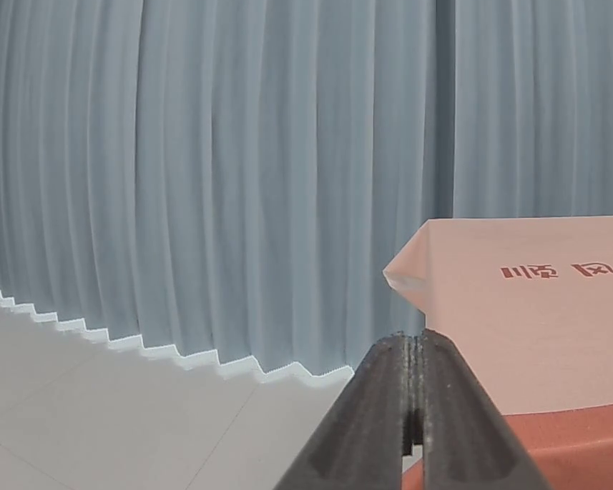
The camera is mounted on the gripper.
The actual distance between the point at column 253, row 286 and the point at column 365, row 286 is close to 1.4 feet.
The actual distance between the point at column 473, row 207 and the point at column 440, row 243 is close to 2.1 feet.
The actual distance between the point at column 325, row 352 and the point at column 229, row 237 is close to 1.8 feet.
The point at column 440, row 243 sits 1.8 feet from the camera.
